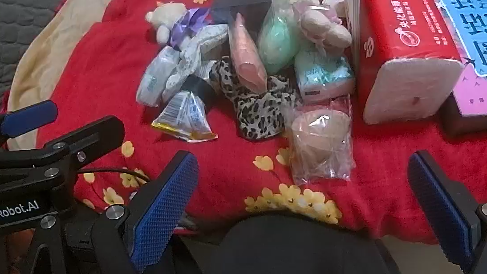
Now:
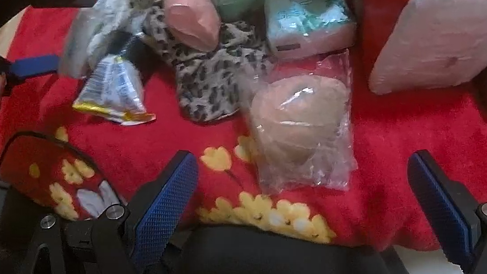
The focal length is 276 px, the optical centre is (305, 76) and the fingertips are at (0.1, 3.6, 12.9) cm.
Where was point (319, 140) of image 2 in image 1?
[333, 146]
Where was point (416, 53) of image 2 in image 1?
[390, 96]
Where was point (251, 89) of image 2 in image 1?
[293, 116]
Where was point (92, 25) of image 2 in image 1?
[169, 69]
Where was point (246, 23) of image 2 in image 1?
[284, 76]
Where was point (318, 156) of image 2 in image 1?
[332, 156]
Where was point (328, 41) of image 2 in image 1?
[337, 89]
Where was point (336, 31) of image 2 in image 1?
[342, 83]
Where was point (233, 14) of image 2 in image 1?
[275, 70]
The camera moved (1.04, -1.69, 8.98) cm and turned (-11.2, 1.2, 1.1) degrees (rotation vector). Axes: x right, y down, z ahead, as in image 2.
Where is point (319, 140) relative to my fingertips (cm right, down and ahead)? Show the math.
Same point in image 1: (333, 146)
Lens distortion: small
Without the rotation = (333, 146) rotated by (11.2, -1.2, -1.1) degrees = (327, 90)
Disparity in y = 90 - 140 = -50 px
Pixels from centre = 90 - 76 = 14 px
Depth = (focal length * move down - pixels from centre * move ahead) / disparity = (276 * (-1.69) - 14 * 8.98) / (-50) = (-466.44 - 125.72) / (-50) = -592.16 / (-50) = 11.8 cm
Right of the camera = (x - centre x) * depth / focal length = (319 - 305) * 11.8 / 276 = 0.6 cm
Down from the camera = (y - centre y) * depth / focal length = (140 - 76) * 11.8 / 276 = 2.7 cm
From the fingertips = (right, down, depth) - fingertips = (0.6, 2.7, 11.8) - (0.1, 3.6, 12.9) = (0.5, -0.9, -1.1) cm
Between the fingers? maybe
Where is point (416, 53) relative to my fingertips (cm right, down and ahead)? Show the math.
Same point in image 1: (390, 96)
Lens distortion: small
Without the rotation = (390, 96) rotated by (11.2, -1.2, -1.1) degrees = (384, 40)
Disparity in x = 384 - 416 = -32 px
Pixels from centre = 384 - 305 = 79 px
Depth = (focal length * move right - pixels from centre * move ahead) / disparity = (276 * 1.04 - 79 * 8.98) / (-32) = (287.04 - 709.42) / (-32) = -422.38 / (-32) = 13.2 cm
Right of the camera: about 5.6 cm
Down from the camera: about -1.1 cm
From the fingertips = (right, down, depth) - fingertips = (5.6, -1.1, 13.2) - (0.1, 3.6, 12.9) = (5.5, -4.7, 0.3) cm
Between the fingers? no
